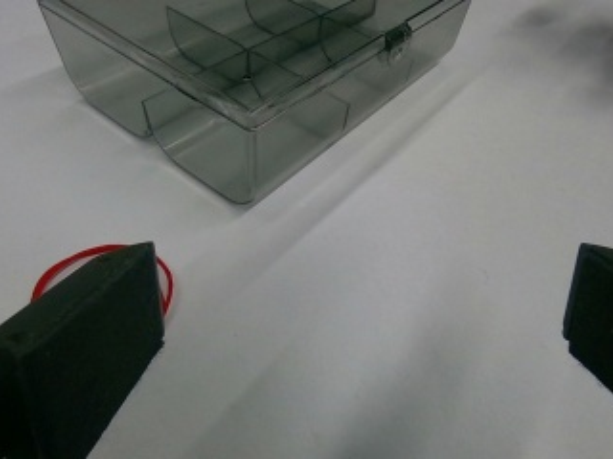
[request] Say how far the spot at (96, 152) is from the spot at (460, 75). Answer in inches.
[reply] 8.5
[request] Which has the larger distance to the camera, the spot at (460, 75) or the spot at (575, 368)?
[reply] spot at (460, 75)
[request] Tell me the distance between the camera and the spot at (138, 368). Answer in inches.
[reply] 3.1
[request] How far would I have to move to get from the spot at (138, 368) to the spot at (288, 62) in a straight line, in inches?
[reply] 7.9
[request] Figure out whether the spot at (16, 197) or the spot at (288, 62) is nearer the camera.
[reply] spot at (16, 197)
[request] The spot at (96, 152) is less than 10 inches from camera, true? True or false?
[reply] true
